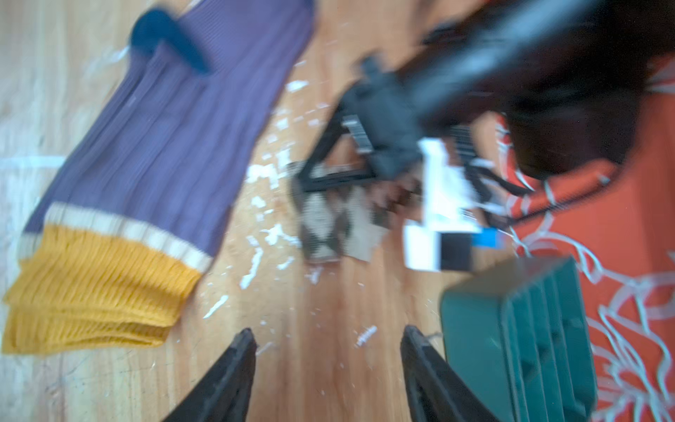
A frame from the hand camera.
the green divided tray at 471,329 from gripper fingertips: 27.2 cm.
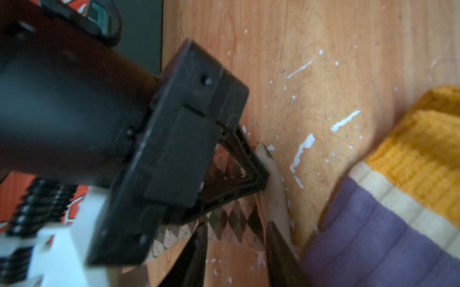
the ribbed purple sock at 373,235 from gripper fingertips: 7.8 cm.
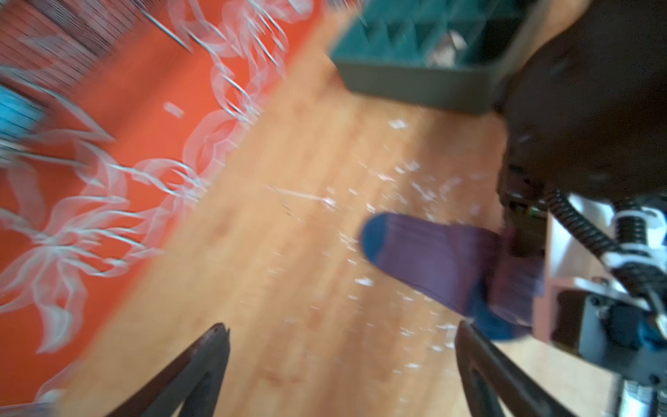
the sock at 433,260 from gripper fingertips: 21.8 cm.
